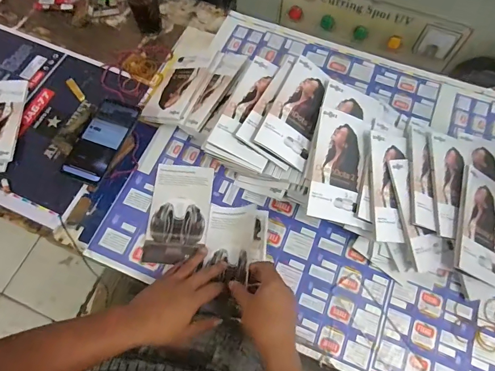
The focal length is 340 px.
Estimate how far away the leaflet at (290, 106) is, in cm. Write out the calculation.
Edges: (322, 70), (276, 156)
Actual size ≈ 15.9 cm
Size in pixels = √((322 − 276)² + (156 − 70)²) = 98 px
Depth = focal length × actual size / size in pixels = 340 × 15.9 / 98 = 55.2 cm
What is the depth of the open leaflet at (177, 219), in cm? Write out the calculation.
Edges: (188, 165), (170, 264)
Actual size ≈ 17.3 cm
Size in pixels = √((188 − 170)² + (264 − 165)²) = 101 px
Depth = focal length × actual size / size in pixels = 340 × 17.3 / 101 = 58.2 cm
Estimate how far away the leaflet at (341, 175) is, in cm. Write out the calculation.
Edges: (344, 113), (335, 222)
Actual size ≈ 17.3 cm
Size in pixels = √((344 − 335)² + (222 − 113)²) = 109 px
Depth = focal length × actual size / size in pixels = 340 × 17.3 / 109 = 54.0 cm
